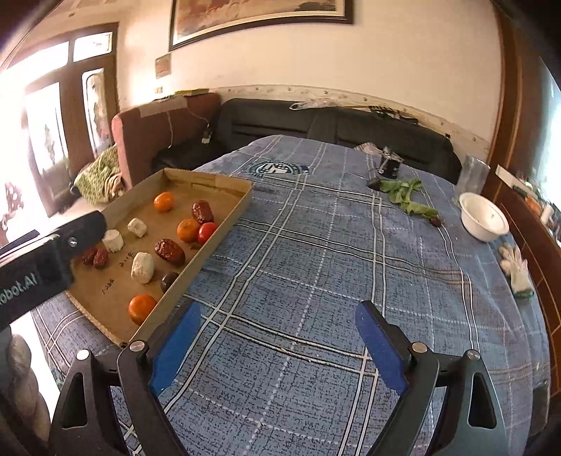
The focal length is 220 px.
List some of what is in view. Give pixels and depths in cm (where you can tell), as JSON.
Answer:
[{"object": "white glove", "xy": [517, 268]}, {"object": "glass jar", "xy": [473, 174]}, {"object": "white bowl", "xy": [483, 216]}, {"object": "blue checked cloth", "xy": [316, 263], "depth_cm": 27.1}, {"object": "sofa", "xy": [333, 130], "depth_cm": 122.9}]

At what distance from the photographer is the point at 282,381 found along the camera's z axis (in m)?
0.159

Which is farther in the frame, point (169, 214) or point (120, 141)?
point (120, 141)

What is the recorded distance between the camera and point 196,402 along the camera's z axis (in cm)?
13.5

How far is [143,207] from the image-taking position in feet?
1.095

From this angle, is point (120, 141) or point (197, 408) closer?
point (197, 408)

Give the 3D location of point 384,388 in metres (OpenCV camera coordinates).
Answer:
(0.099, 0.135, 0.147)

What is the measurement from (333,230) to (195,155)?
139.7 cm

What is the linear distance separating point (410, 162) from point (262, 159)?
1096 millimetres

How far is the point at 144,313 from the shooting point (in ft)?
0.563

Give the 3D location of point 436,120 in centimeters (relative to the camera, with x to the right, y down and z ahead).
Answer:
(113.0, -86.6, 103.3)

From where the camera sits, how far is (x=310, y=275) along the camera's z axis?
256 millimetres

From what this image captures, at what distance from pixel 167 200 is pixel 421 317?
40.1 centimetres

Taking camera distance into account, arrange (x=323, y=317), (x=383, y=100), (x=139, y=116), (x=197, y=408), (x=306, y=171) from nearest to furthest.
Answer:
(x=197, y=408)
(x=323, y=317)
(x=306, y=171)
(x=139, y=116)
(x=383, y=100)

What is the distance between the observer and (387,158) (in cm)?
49.0

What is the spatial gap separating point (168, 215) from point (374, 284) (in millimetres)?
324

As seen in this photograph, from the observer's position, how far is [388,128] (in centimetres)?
110.0

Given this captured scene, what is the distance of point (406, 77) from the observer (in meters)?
0.969
